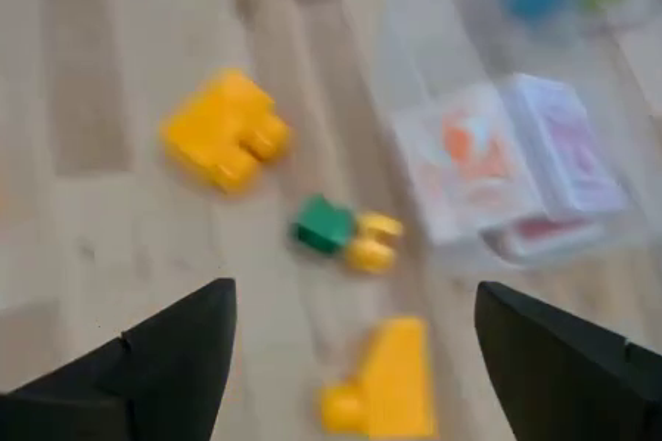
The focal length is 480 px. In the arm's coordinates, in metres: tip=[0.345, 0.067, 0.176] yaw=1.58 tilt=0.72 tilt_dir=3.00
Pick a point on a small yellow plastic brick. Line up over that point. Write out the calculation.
Small yellow plastic brick: at (382, 381)
Spot straight below the gripper: (289, 356)
Gap right in the picture ≈ 0.048 m
Gap up in the picture ≈ -0.014 m
Picture right, in the arm's axes = (cos(yaw), sin(yaw)) = (cos(1.58), sin(1.58)) = (-0.009, 1.000)
Picture up, in the arm's axes = (-sin(yaw), cos(yaw)) = (-1.000, -0.009)
Move = gap right × picture right + gap up × picture up = 0.048 × (-0.009, 1.000) + (-0.014) × (-1.000, -0.009) = (0.014, 0.048) m
New position = tip + move = (0.345, 0.067) + (0.014, 0.048) = (0.359, 0.115) m
Distance to move = √(0.014² + 0.048²) = 0.050 m
Lined up before moving (within 0.02 m)? 0.050 ≥ 0.02, so no
